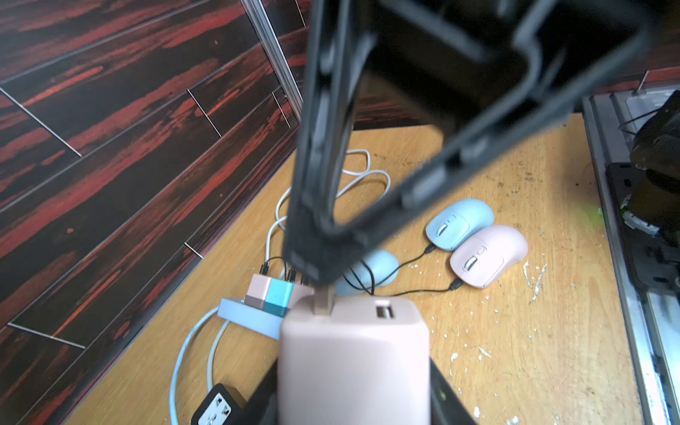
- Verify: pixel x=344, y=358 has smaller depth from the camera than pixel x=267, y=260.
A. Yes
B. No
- A.
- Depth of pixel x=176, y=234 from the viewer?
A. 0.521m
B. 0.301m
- A.
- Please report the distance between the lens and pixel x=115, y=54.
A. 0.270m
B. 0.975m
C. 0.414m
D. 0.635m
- C.
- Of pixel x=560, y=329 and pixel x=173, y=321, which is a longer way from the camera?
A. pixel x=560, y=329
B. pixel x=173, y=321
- B.
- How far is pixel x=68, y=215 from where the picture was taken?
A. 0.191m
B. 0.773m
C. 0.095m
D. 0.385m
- D.
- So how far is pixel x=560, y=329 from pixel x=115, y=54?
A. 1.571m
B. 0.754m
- B.
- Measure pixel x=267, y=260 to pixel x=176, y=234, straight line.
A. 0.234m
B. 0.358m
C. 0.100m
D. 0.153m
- A.
